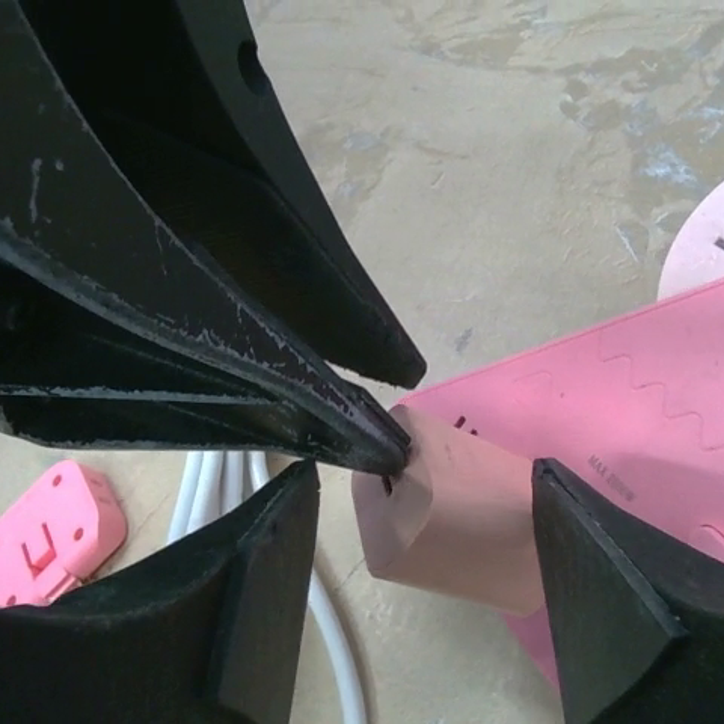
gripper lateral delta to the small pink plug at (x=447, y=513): right 0.5 cm
